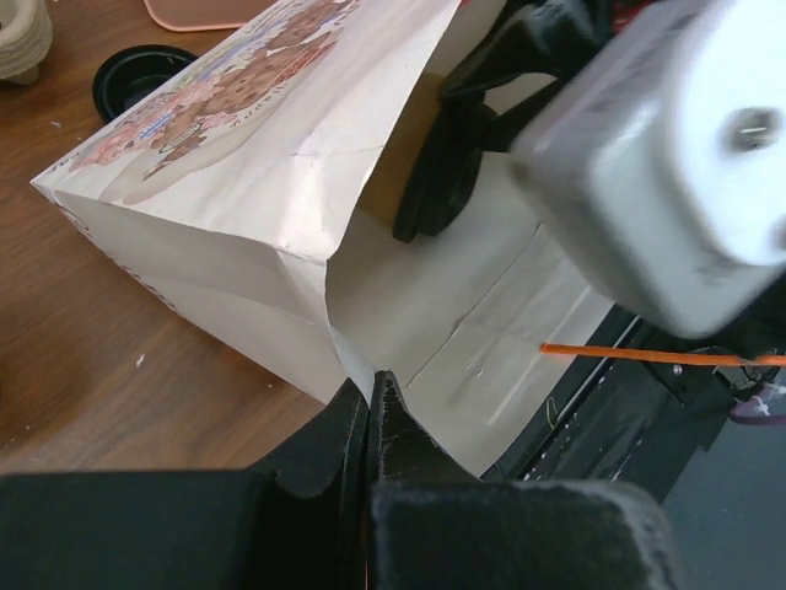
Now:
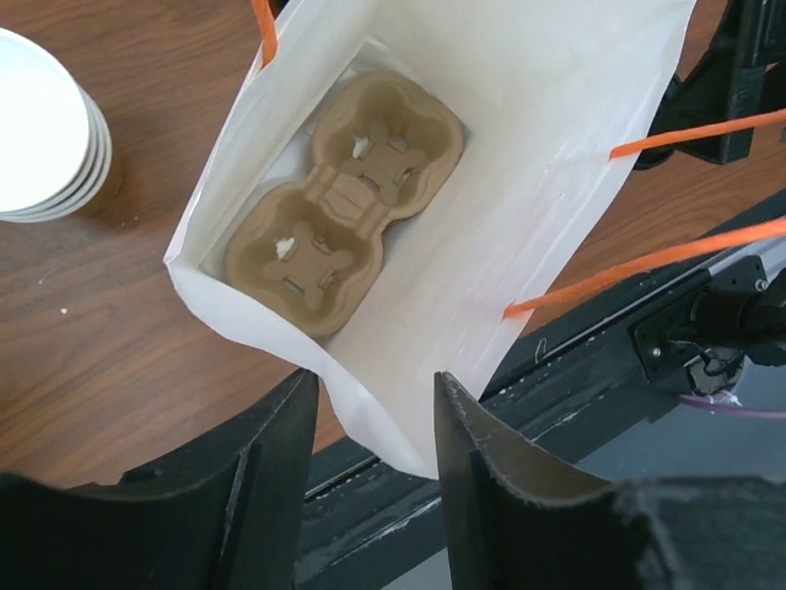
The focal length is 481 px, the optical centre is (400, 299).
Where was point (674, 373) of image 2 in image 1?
[707, 387]
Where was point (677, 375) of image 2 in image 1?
[711, 388]
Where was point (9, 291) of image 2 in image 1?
out of view
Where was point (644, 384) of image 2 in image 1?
[679, 409]
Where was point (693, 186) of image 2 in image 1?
hidden
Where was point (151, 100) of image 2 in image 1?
[19, 288]
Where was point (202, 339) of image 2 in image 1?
hidden
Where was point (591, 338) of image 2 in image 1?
[601, 379]
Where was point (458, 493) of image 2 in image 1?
on the gripper
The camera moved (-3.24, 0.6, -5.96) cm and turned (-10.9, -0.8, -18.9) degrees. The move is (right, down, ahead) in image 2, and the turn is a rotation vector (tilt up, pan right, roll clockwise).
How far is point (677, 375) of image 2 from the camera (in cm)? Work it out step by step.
Match in image 1: (711, 388)
Lens distortion: small
Without the rotation = (711, 388) rotated by (10.9, 0.8, 18.9) degrees = (679, 391)
Parallax in y = 391 − 375 = 16 px
Pixels from centre = 391 − 299 = 92 px
Depth = (focal length × move down − pixels from centre × move ahead) ÷ parallax = (481 × 0.6 − 92 × (-5.96)) ÷ 16 = (288.6 − (-548.32)) ÷ 16 = 836.92 ÷ 16 = 52.3 cm
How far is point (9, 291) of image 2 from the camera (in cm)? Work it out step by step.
Match in image 1: out of view, so can't triangulate
Estimated depth ≈ 34.1 cm
